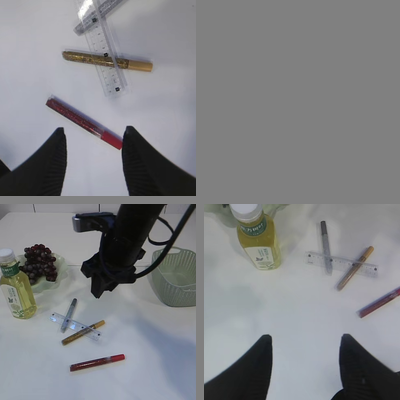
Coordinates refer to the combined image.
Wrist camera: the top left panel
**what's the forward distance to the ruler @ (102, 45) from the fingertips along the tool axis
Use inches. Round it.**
Close to 8 inches.

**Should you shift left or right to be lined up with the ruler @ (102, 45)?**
Looks like right.

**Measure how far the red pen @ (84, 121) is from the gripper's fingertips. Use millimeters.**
The fingertips are 177 millimeters from the red pen @ (84, 121).

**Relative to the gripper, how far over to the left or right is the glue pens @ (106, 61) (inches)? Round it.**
1 inch to the right, more or less.

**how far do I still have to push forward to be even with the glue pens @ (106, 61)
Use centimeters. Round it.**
17 centimeters along the approach axis.

